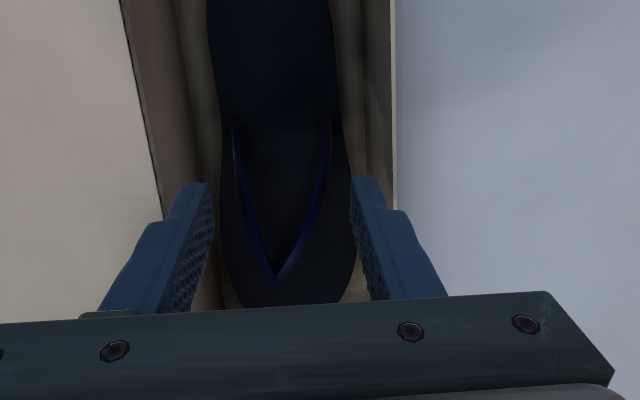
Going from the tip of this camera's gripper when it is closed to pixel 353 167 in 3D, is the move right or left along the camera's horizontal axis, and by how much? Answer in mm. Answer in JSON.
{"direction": "right", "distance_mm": 36}

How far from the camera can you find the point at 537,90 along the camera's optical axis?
23.9 cm

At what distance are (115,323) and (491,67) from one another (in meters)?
0.232

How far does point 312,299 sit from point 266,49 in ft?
0.486

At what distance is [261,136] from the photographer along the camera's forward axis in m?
0.219

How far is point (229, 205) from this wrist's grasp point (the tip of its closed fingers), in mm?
75

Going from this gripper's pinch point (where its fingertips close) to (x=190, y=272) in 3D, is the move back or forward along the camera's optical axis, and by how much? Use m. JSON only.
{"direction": "back", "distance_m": 0.038}

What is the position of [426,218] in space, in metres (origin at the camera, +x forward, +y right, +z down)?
(0.260, 0.069, 0.012)

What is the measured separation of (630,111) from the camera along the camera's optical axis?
0.808ft

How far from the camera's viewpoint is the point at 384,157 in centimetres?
18.8

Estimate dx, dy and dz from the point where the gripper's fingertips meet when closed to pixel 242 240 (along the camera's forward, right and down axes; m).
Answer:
(0.073, -0.030, 0.023)

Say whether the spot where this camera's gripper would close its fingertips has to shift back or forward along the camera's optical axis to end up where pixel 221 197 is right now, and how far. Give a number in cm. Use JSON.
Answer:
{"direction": "forward", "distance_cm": 6.4}

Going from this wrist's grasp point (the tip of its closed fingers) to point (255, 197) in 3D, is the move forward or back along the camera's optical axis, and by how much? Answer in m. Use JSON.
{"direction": "forward", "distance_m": 0.066}

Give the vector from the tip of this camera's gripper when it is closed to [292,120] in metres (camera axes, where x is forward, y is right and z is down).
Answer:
(0.054, 0.001, -0.043)

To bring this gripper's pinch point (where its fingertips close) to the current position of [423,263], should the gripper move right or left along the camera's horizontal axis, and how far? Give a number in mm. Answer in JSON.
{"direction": "right", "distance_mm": 43}

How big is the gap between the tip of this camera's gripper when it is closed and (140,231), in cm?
6.1

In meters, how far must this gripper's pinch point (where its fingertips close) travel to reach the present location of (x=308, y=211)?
0.041

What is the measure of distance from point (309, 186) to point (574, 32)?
0.175 meters

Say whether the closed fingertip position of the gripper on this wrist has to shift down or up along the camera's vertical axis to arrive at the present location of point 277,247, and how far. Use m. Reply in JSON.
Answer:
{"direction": "down", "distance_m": 0.028}

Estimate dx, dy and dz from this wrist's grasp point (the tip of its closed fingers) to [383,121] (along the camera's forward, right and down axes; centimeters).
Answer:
(2.0, 4.4, -3.6)
